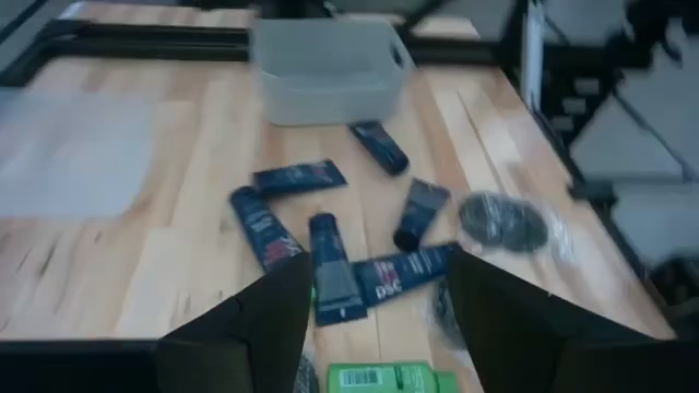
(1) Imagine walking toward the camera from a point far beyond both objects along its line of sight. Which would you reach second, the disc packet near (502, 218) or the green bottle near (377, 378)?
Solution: The green bottle
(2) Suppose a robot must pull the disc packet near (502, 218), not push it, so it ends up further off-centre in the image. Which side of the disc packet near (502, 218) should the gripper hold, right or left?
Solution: Right
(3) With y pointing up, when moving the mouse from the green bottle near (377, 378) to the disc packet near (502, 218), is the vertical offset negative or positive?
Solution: Positive
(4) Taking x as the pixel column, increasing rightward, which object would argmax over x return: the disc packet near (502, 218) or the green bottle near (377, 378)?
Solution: The disc packet
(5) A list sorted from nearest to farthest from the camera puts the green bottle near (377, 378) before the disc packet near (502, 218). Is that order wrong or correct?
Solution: Correct
